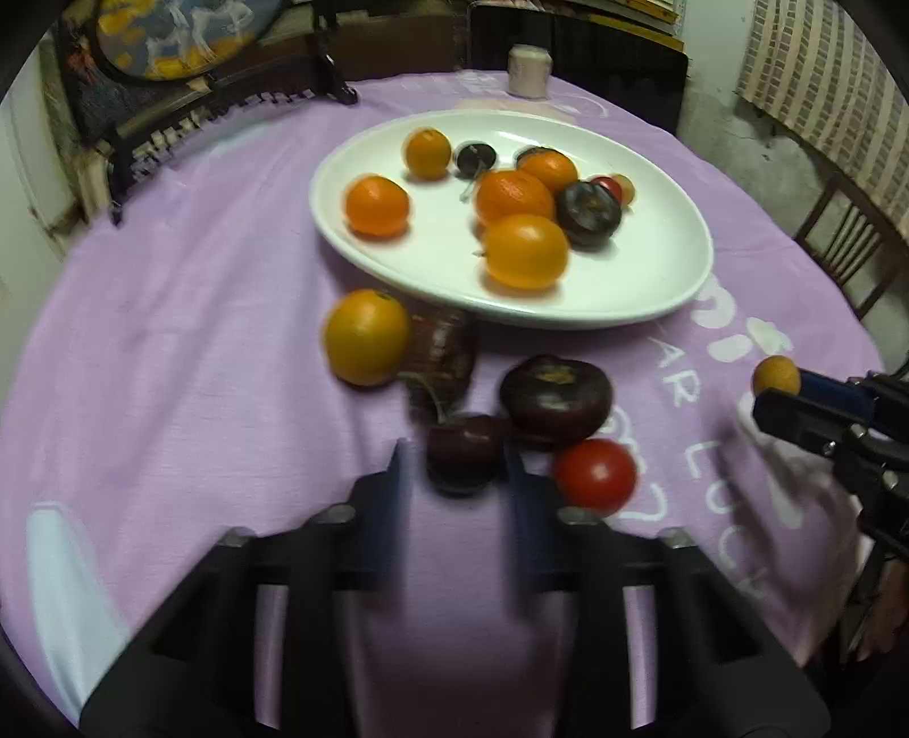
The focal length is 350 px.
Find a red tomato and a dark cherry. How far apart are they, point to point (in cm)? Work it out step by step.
Red tomato: pixel (595, 476), depth ≈ 10.3 cm
Dark cherry: pixel (463, 452), depth ≈ 10.9 cm
Gap across the image ≈ 4.4 cm
Depth gap = 10.9 - 10.3 = 0.6 cm
Distance = sqrt(gap across the image^2 + depth gap^2) = sqrt(4.4^2 + 0.6^2) = 4.4 cm
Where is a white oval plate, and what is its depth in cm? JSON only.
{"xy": [671, 267], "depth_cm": 17.3}
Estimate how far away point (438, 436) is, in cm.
11.3
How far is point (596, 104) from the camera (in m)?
0.421
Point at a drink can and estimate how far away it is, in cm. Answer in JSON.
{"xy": [530, 71], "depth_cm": 38.2}
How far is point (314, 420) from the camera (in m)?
0.132
